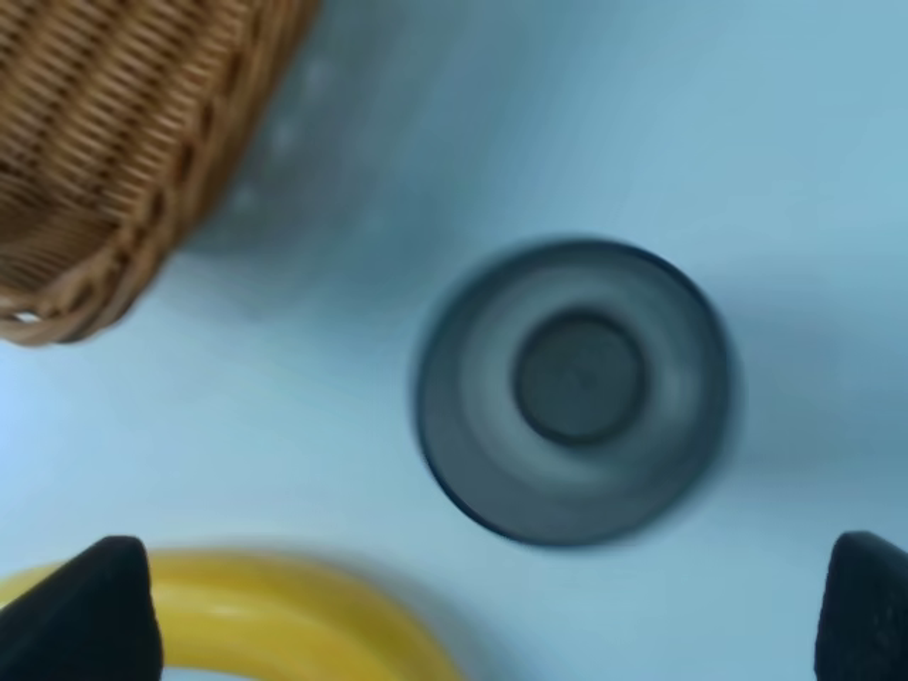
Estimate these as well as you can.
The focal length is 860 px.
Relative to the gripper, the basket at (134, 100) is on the left.
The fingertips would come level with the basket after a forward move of 8.2 in.
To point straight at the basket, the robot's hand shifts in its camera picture up.
